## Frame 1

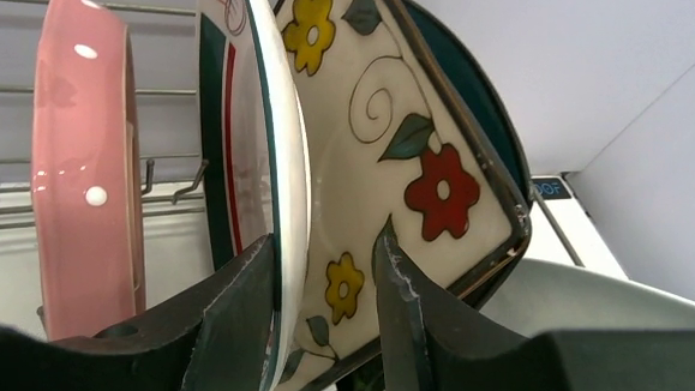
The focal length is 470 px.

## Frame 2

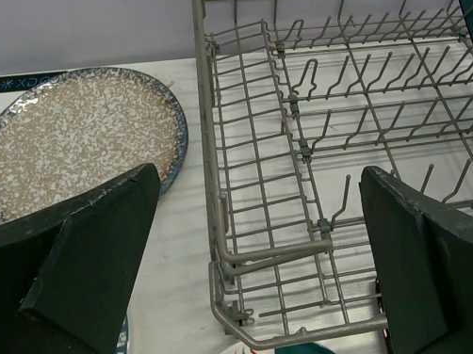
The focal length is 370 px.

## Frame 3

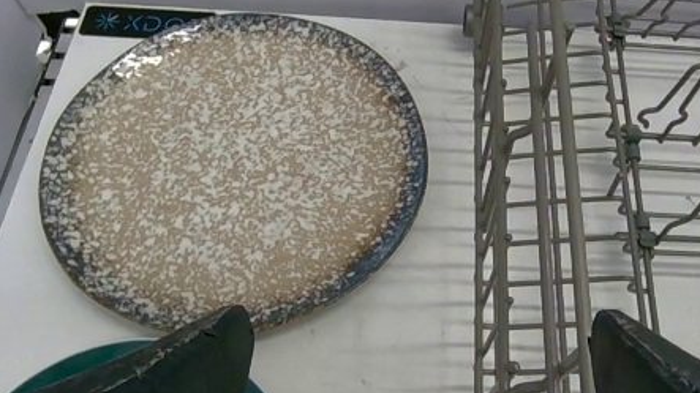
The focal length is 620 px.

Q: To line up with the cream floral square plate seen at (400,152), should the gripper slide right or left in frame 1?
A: Right.
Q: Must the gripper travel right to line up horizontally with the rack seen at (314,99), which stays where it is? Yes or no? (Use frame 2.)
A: Yes.
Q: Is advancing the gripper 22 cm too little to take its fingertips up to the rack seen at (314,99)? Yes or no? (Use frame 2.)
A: Yes.
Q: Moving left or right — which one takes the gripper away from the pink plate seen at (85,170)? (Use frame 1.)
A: Right.
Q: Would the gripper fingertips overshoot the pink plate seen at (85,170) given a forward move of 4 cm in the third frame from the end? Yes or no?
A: Yes.
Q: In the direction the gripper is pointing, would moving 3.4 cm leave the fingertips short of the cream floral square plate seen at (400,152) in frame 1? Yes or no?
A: Yes.
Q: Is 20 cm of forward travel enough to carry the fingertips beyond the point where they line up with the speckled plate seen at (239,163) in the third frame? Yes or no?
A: No.
